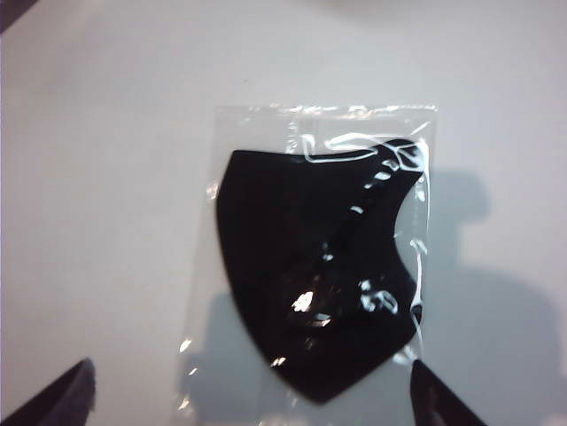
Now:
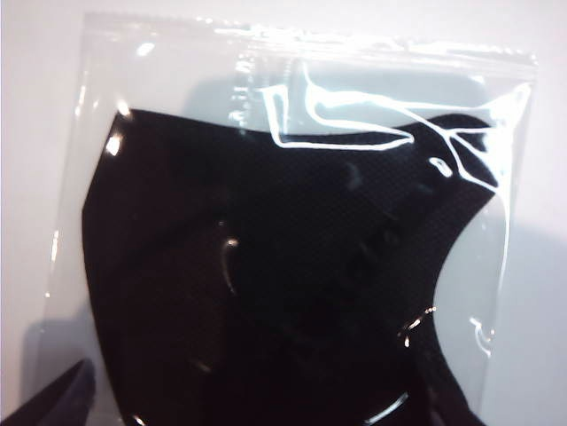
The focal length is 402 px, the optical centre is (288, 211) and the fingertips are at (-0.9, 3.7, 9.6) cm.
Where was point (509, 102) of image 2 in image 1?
[424, 130]
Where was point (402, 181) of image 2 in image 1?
[373, 173]
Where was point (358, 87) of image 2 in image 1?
[349, 130]
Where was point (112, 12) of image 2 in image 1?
[228, 105]
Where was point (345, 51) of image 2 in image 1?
[342, 114]
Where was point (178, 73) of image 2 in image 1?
[261, 131]
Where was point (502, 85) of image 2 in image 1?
[420, 123]
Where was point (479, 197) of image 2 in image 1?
[413, 178]
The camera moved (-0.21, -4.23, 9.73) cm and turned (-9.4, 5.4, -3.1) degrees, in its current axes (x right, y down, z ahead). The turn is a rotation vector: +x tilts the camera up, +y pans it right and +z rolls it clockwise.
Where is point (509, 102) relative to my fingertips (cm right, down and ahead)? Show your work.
In image 1: (424, 130)
Lens distortion: small
Corrected for the turn = (424, 130) rotated by (9.4, -5.4, 3.1) degrees = (394, 68)
Parallax in x = 394 − 509 = -115 px
Pixels from centre = 394 − 288 = 106 px
Depth = (focal length × move right − pixels from centre × move ahead) ÷ parallax = (402 × (-0.21) − 106 × 9.73) ÷ (-115) = (-84.42 − 1031.38) ÷ (-115) = -1115.8 ÷ (-115) = 9.7 cm
Right of the camera = (x − centre x) × depth ÷ focal length = (509 − 288) × 9.7 ÷ 402 = 5.3 cm
Down from the camera = (y − centre y) × depth ÷ focal length = (102 − 211) × 9.7 ÷ 402 = -2.6 cm
From the fingertips = (right, down, depth) − fingertips = (5.3, -2.6, 9.7) − (-0.9, 3.7, 9.6) = (6.2, -6.3, 0.1) cm
Would closing now pinch that exact spot? no
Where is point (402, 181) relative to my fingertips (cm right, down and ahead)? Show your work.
In image 1: (373, 173)
Lens distortion: small
Corrected for the turn = (373, 173) rotated by (9.4, -5.4, 3.1) degrees = (340, 110)
Parallax in y = 110 − 181 = -71 px
Pixels from centre = 110 − 211 = -101 px
Depth = (focal length × move down − pixels from centre × move ahead) ÷ parallax = (402 × (-4.23) − (-101) × 9.73) ÷ (-71) = (-1700.46 − (-982.73)) ÷ (-71) = -717.73 ÷ (-71) = 10.1 cm
Right of the camera = (x − centre x) × depth ÷ focal length = (402 − 288) × 10.1 ÷ 402 = 2.9 cm
Down from the camera = (y − centre y) × depth ÷ focal length = (181 − 211) × 10.1 ÷ 402 = -0.8 cm
From the fingertips = (right, down, depth) − fingertips = (2.9, -0.8, 10.1) − (-0.9, 3.7, 9.6) = (3.8, -4.5, 0.5) cm
Would closing now pinch that exact spot? no
